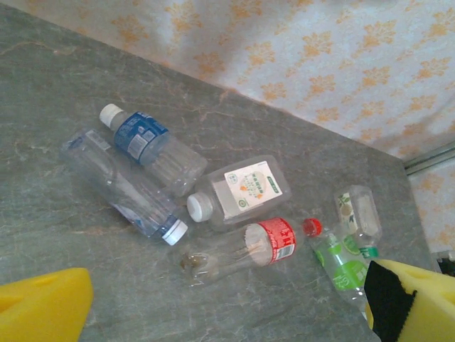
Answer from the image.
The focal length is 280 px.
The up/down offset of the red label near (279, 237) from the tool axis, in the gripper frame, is 18 centimetres down.
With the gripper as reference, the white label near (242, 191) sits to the right.
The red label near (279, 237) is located 31 centimetres from the end effector's fingertips.
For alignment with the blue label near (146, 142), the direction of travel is left.
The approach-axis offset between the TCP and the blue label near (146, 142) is 27 centimetres.
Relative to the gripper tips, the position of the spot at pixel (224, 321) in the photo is lower.
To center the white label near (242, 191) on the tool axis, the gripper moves 2 centimetres to the right and 13 centimetres down.
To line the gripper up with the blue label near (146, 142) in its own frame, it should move 11 centimetres to the left and 5 centimetres down.
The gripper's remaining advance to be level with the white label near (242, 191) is 29 centimetres.
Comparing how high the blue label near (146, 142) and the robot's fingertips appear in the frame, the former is higher.
